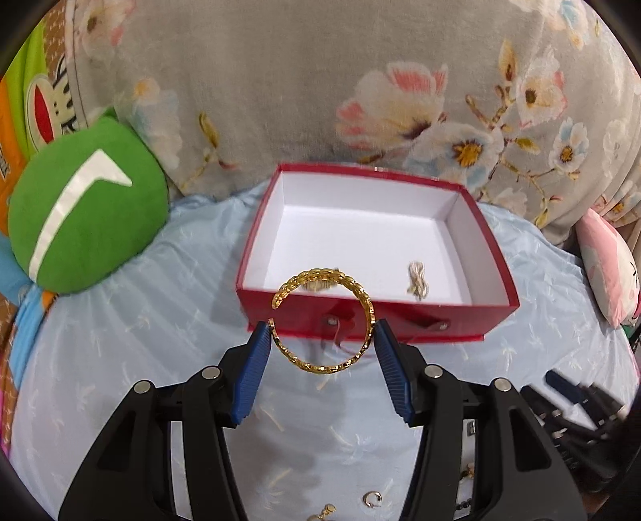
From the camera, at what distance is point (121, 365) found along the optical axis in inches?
8.46

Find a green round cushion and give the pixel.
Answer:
(83,209)

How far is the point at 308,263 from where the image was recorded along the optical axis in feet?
1.174

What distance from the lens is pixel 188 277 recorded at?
32.7 centimetres

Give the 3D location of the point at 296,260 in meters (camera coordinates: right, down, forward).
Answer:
(-0.035, 0.000, 0.362)

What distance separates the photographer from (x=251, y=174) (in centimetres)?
43.0

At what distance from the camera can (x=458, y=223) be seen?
0.390 meters

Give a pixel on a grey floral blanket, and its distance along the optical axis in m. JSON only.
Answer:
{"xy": [360, 80], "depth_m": 0.296}

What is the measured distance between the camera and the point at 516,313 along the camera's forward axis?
1.062ft

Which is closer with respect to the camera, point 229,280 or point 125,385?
point 125,385

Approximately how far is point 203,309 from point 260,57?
36.5 centimetres

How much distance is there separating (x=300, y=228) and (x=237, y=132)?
199 millimetres

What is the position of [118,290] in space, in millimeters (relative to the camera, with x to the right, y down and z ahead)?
(-323, 48, 296)

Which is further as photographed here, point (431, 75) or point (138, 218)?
point (138, 218)

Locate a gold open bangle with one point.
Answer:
(362, 296)

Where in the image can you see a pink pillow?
[609,264]

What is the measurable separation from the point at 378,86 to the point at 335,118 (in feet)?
0.294

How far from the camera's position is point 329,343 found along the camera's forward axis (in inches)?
11.08

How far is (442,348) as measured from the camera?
279mm

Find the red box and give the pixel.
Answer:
[360,320]

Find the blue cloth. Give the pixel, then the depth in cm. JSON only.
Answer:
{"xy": [160, 301], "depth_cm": 29.5}

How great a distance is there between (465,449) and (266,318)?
0.281 metres

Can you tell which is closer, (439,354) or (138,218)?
(439,354)
